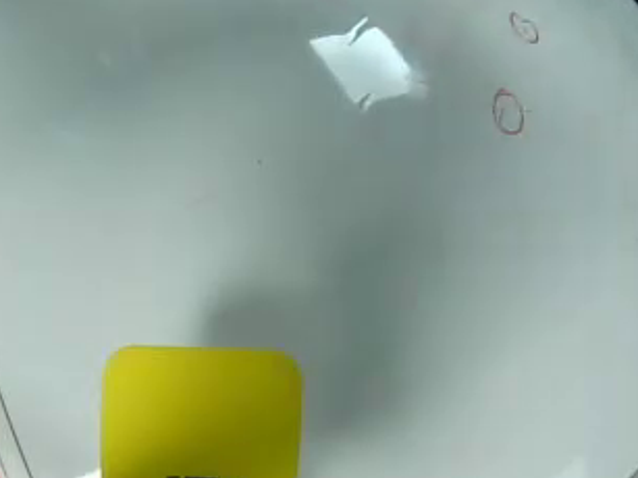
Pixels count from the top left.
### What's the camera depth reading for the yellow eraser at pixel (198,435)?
8.5 centimeters

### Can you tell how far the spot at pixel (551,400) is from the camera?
22.0 centimeters

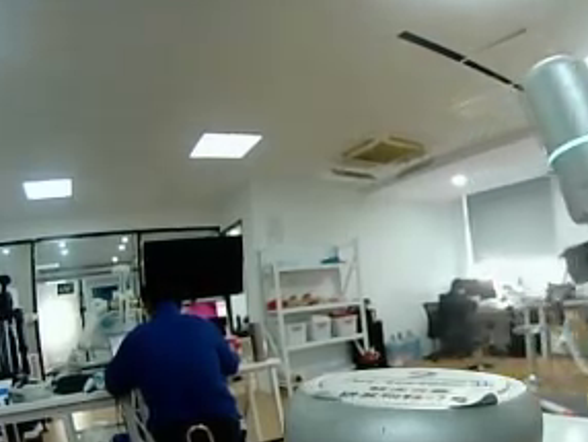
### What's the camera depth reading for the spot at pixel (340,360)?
514.4 centimeters

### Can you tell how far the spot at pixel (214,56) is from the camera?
278.1 centimeters

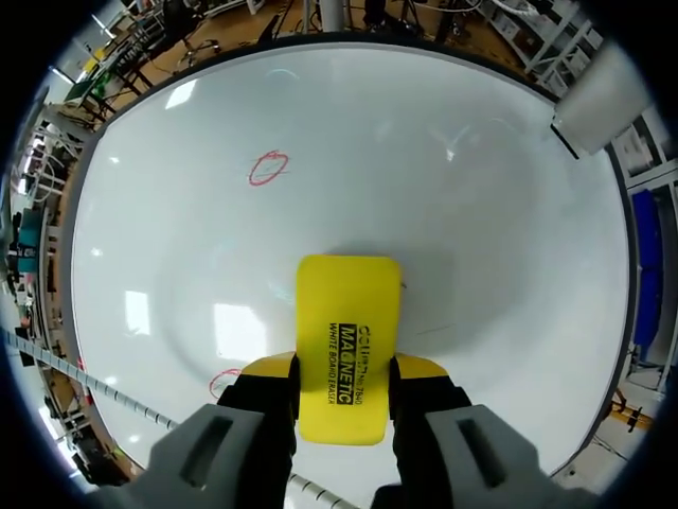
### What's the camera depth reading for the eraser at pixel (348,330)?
9.3 centimeters

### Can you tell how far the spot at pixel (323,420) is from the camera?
9.1 centimeters

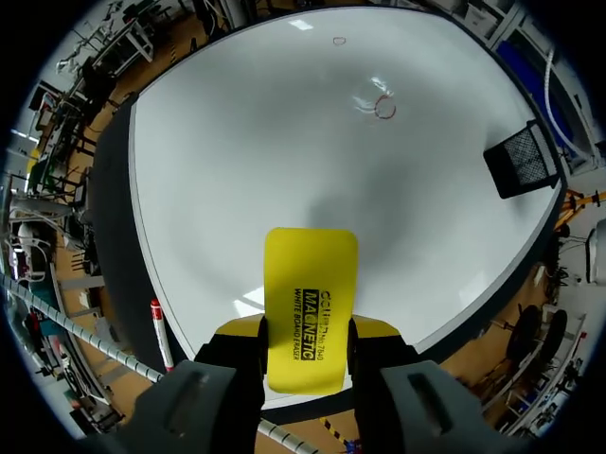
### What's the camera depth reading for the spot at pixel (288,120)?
19.6 centimeters

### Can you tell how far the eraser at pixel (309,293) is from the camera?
9.4 centimeters

